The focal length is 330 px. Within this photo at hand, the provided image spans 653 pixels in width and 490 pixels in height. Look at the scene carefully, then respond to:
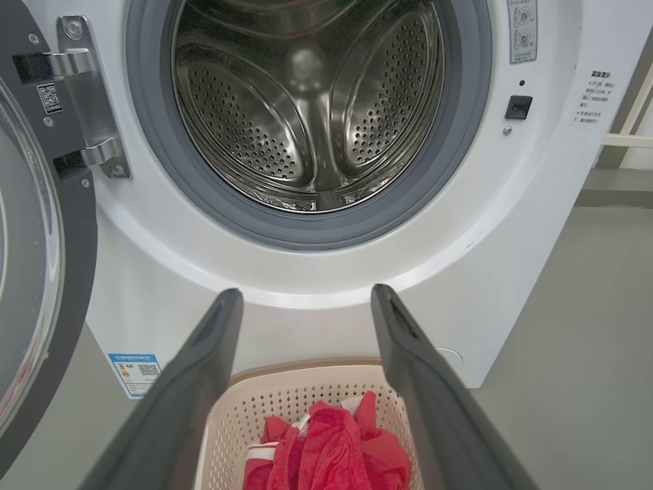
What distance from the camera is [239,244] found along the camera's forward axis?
37.8 cm

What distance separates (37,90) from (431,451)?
0.999 ft

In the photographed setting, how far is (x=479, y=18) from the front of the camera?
0.270 meters

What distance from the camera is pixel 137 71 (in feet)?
0.872

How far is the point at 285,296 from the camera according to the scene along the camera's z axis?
419 millimetres

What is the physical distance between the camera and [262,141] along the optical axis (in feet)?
2.042

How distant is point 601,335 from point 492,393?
12.29 inches

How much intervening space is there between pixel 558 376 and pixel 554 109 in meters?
0.504

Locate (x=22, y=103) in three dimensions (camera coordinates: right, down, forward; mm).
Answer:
(-201, -94, 205)

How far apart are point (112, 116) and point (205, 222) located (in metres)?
0.130

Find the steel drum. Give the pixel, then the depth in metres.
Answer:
(303, 109), 0.594 metres

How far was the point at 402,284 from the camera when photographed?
0.414 metres

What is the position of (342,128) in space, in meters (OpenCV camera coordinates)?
(0.029, -0.215, 0.611)

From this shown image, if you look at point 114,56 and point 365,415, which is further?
point 365,415

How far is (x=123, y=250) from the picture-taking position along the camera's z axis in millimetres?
349

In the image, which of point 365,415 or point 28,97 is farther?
point 365,415

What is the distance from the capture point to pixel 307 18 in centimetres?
48.5

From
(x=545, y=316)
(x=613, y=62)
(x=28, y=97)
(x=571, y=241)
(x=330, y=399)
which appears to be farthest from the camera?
(x=571, y=241)
